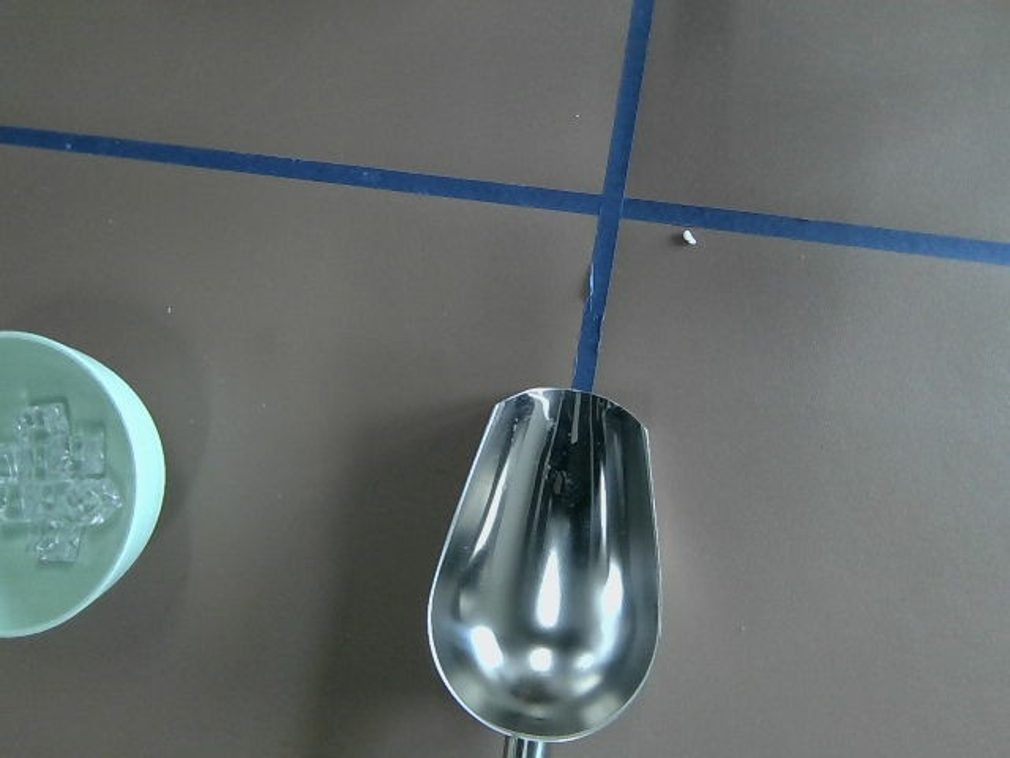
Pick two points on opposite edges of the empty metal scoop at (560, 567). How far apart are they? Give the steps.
Actual span ≈ 9.8 cm
Edges: (446, 534), (660, 597)
Span in the image = √((660 − 446)² + (597 − 534)²) = 223 px
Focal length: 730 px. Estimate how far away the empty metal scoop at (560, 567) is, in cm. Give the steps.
Depth = focal length × actual span / span in the image = 730 × 9.8 / 223 = 32.1 cm
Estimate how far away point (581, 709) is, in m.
0.31
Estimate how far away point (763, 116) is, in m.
0.34
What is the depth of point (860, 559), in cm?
33.0
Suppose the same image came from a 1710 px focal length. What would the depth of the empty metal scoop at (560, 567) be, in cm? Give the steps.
Depth = focal length × actual span / span in the image = 1710 × 9.8 / 223 = 75.1 cm
